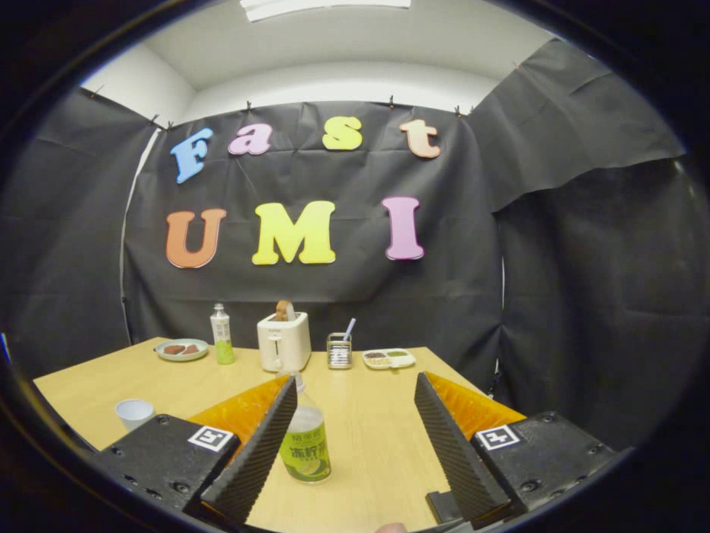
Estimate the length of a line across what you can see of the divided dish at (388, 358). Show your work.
Physical size ≈ 15.6 cm
Edge pixels: (363, 360), (414, 357)
Size in pixels = √((414 - 363)² + (360 - 357)²) = 51 px
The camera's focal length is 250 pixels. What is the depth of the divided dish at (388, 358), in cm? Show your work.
Distance from the camera = focal length × physical size / size in pixels = 250 × 15.6 / 51 = 76.5 cm
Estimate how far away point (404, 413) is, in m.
0.419
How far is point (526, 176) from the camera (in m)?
0.678
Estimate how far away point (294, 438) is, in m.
0.189
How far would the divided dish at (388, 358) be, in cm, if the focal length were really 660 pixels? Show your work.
Distance from the camera = focal length × physical size / size in pixels = 660 × 15.6 / 51 = 201.9 cm
